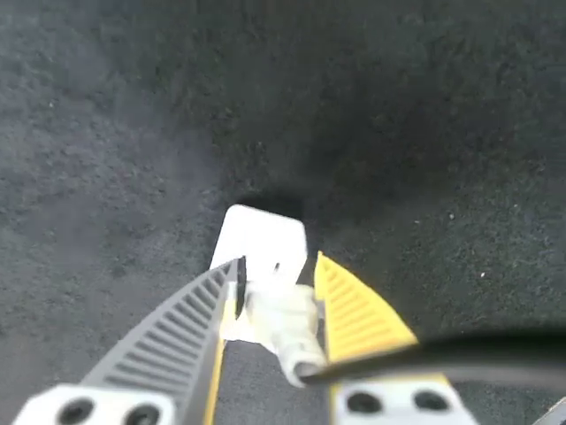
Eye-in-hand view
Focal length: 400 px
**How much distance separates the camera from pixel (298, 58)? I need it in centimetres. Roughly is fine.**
Close to 12 centimetres.

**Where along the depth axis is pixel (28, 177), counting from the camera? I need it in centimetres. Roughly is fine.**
About 14 centimetres.

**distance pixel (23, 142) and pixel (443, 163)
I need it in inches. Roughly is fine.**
Roughly 6 inches.

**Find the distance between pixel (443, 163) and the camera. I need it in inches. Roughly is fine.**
Roughly 6 inches from the viewpoint.

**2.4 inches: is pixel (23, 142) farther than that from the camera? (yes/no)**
yes

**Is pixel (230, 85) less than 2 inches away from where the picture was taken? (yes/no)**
no

